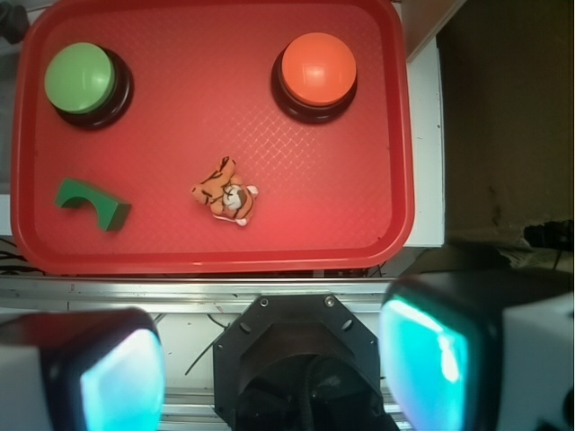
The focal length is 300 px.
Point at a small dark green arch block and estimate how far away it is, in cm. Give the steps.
Position in the image: (92, 203)
Edges: (59, 187), (124, 221)
Apparent size = √((124 − 59)² + (221 − 187)²) = 73 px
Real size ≈ 6.5 cm
Distance = focal length × real size / apparent size = 300 × 6.5 / 73 = 26.7 cm
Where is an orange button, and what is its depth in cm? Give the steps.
Position in the image: (316, 74)
Edges: (280, 70), (356, 70)
Apparent size = 356 − 280 = 76 px
Real size ≈ 7.0 cm
Distance = focal length × real size / apparent size = 300 × 7.0 / 76 = 27.6 cm
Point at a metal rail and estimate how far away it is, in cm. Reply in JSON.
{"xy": [199, 291], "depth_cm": 28.1}
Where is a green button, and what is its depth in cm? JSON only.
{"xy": [84, 80], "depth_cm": 26.0}
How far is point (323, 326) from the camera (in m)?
0.249
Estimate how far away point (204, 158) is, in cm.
29.1
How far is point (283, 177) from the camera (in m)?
0.293
